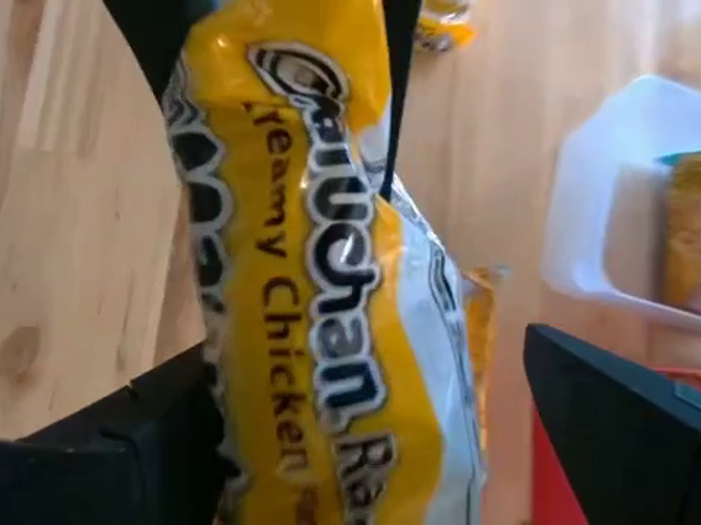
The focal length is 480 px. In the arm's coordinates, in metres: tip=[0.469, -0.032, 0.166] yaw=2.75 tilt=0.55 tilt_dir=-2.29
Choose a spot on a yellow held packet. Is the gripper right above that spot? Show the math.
Yellow held packet: pixel (310, 277)
Spot straight below the gripper: (395, 342)
Gap right in the image ≈ -0.024 m
Gap up in the image ≈ 0.009 m
Image right, in the arm's axes = (cos(yaw), sin(yaw)) = (cos(2.75), sin(2.75)) = (-0.924, 0.382)
Image up, in the arm's axes = (-sin(yaw), cos(yaw)) = (-0.382, -0.924)
Move = gap right × image right + gap up × image up = -0.024 × (-0.924, 0.382) + 0.009 × (-0.382, -0.924) = (0.019, -0.017) m
Target = tip + move = (0.469, -0.032) + (0.019, -0.017) = (0.488, -0.049) m
Distance to move = √(0.019² + (-0.017)²) = 0.025 m
Lined up (within 0.02 m)? 0.025 ≥ 0.02, so no
